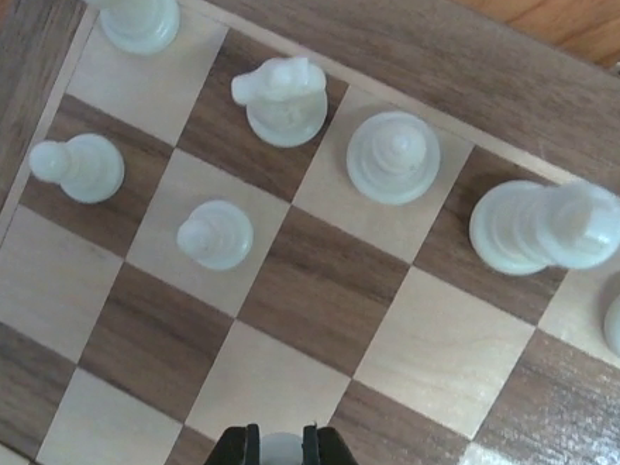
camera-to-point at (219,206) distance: 12.4cm
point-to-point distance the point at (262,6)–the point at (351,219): 5.2cm
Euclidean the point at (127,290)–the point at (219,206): 3.2cm
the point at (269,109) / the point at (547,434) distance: 9.4cm
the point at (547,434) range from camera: 12.4cm
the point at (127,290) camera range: 13.1cm
